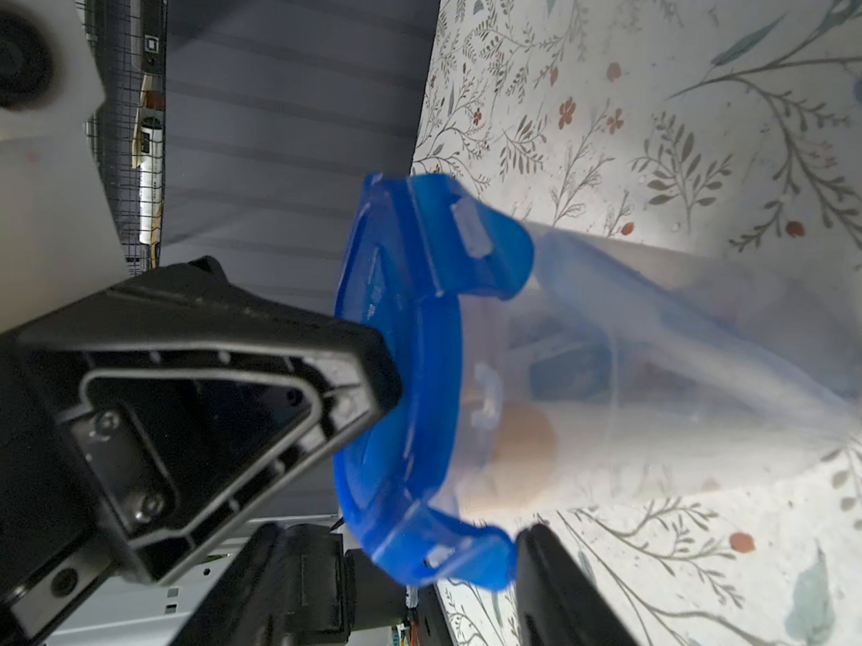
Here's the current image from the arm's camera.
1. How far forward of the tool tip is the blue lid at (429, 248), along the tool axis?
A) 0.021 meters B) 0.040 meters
A
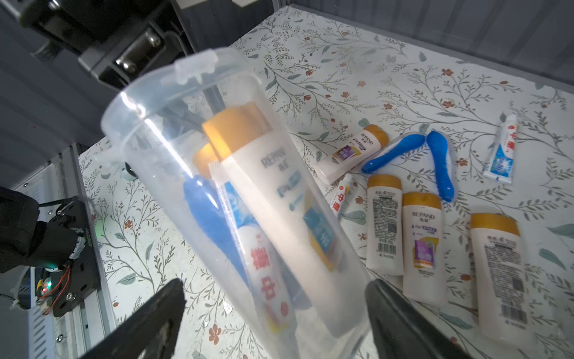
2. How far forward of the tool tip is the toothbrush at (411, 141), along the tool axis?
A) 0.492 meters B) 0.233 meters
B
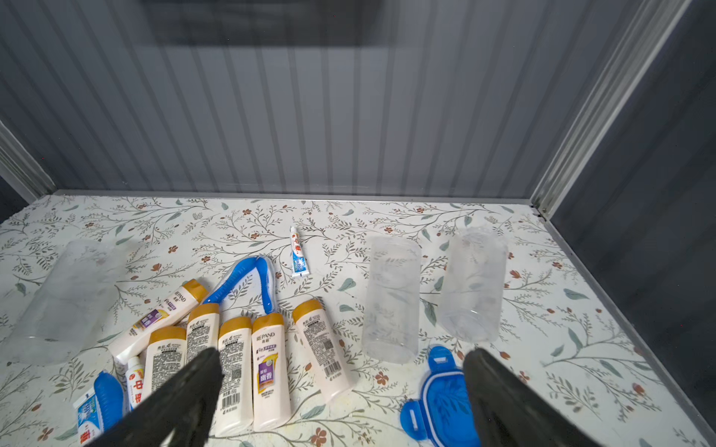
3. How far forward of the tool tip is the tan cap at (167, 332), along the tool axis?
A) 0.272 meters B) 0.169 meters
B
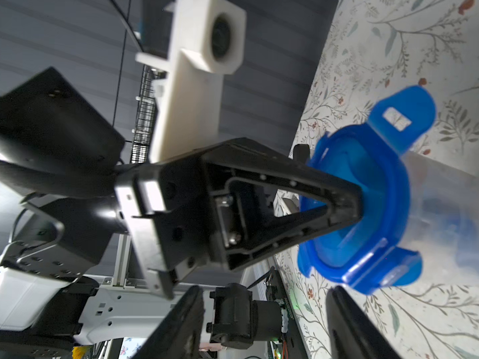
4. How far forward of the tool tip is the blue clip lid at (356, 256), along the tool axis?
0.016 meters
